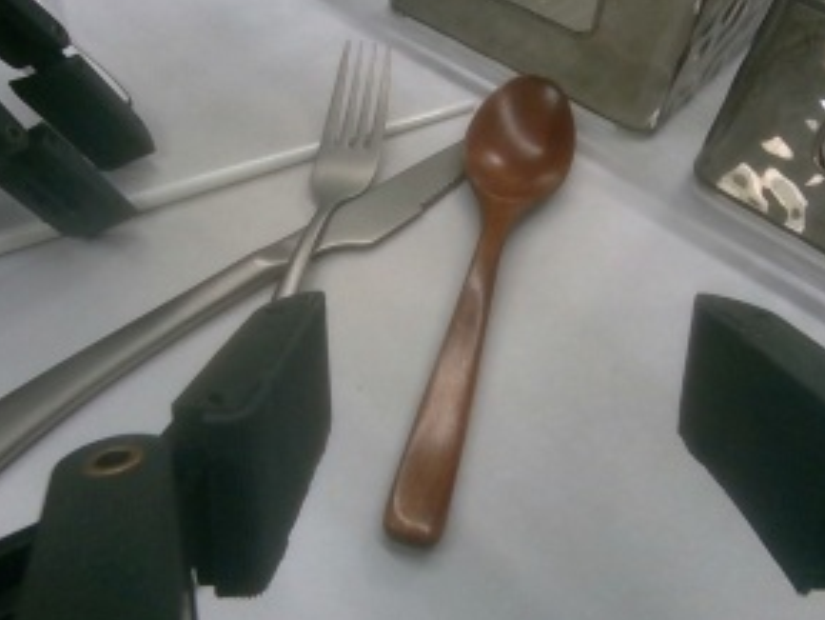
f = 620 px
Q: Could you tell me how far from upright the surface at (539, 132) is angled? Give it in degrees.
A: about 73 degrees
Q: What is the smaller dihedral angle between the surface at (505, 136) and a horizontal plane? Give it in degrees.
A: about 17 degrees
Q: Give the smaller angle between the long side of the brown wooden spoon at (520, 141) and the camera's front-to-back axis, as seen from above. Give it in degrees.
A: about 20 degrees
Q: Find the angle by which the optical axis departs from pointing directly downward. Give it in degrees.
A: about 35 degrees
